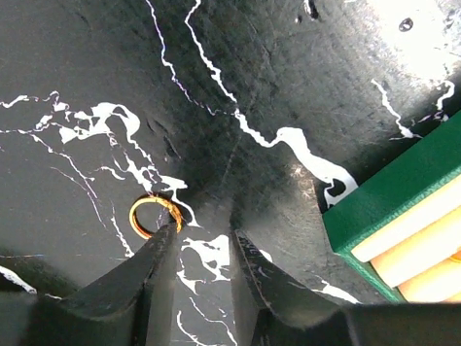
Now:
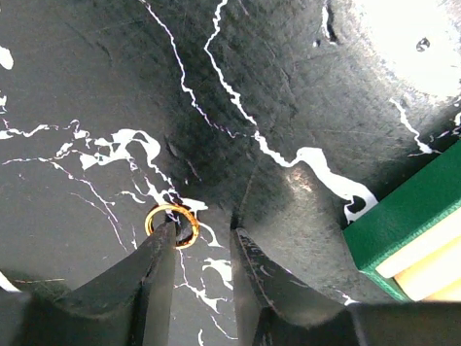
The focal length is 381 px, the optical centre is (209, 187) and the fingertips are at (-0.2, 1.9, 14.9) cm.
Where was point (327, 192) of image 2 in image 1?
[307, 174]
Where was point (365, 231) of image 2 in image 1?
[343, 215]
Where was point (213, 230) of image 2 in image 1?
[192, 209]
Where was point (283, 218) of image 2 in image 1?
[263, 199]
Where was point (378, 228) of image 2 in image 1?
[356, 212]
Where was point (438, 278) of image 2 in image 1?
[414, 264]
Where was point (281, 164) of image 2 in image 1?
[261, 144]
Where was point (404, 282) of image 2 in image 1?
[380, 267]
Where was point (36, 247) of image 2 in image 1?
[16, 221]
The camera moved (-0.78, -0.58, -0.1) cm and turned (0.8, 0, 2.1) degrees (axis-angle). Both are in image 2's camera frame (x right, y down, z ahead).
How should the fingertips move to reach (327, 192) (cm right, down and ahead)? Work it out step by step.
Same point in image 1: (307, 174)
Lens distortion: small
With the camera's turn undone = (307, 174) rotated by (-0.8, 0, -2.1) degrees = (307, 176)
Disparity in x = 307 − 327 = -20 px
Pixels from centre = 307 − 209 = 98 px
Depth = (focal length × move right − pixels from centre × move ahead) ÷ disparity = (381 × (-0.78) − 98 × (-0.1)) ÷ (-20) = (-297.18 − (-9.8)) ÷ (-20) = -287.38 ÷ (-20) = 14.4 cm
Right of the camera = (x − centre x) × depth ÷ focal length = (327 − 209) × 14.4 ÷ 381 = 4.5 cm
Down from the camera = (y − centre y) × depth ÷ focal length = (192 − 187) × 14.4 ÷ 381 = 0.2 cm
Offset = (right, down, depth) − fingertips = (4.5, 0.2, 14.4) − (-0.2, 1.9, 14.9) = (4.7, -1.7, -0.5) cm
Between the fingers? maybe
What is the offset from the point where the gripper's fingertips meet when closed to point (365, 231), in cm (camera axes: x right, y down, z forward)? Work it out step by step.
Same point in image 1: (343, 215)
Lens distortion: small
With the camera's turn undone = (343, 215) rotated by (-0.8, 0, -2.1) degrees = (344, 215)
Disparity in x = 344 − 365 = -21 px
Pixels from centre = 344 − 209 = 135 px
Depth = (focal length × move right − pixels from centre × move ahead) ÷ disparity = (381 × (-0.78) − 135 × (-0.1)) ÷ (-21) = (-297.18 − (-13.5)) ÷ (-21) = -283.68 ÷ (-21) = 13.5 cm
Right of the camera = (x − centre x) × depth ÷ focal length = (365 − 209) × 13.5 ÷ 381 = 5.5 cm
Down from the camera = (y − centre y) × depth ÷ focal length = (231 − 187) × 13.5 ÷ 381 = 1.6 cm
Offset = (right, down, depth) − fingertips = (5.5, 1.6, 13.5) − (-0.2, 1.9, 14.9) = (5.7, -0.3, -1.4) cm
Between the fingers? no
